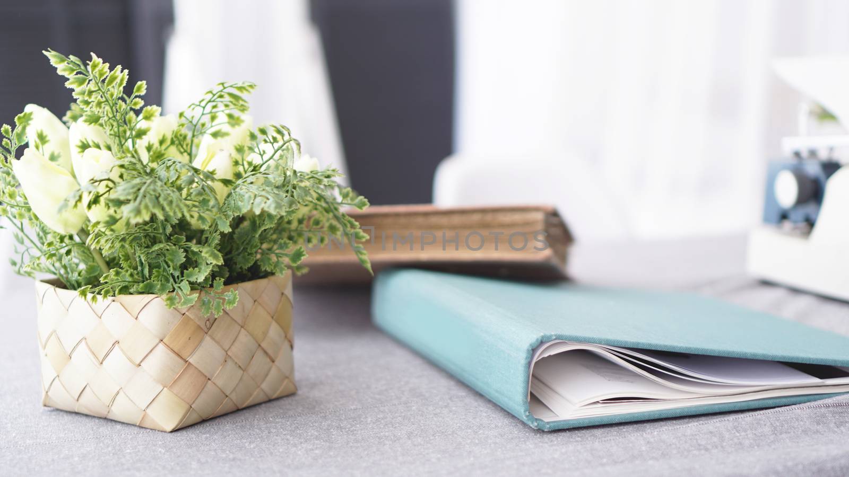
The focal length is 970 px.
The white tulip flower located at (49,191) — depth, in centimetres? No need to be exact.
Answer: Its depth is about 51 cm.
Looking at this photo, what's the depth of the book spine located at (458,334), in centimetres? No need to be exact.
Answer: The book spine located at (458,334) sits about 62 cm away.
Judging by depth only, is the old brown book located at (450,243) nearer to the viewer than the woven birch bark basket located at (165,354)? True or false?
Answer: False
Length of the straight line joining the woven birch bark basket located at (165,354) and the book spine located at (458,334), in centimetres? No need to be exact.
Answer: It comes to 18 cm.
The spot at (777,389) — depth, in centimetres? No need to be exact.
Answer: Estimated at 58 cm.
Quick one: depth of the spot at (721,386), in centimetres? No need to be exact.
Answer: Maybe 57 cm.
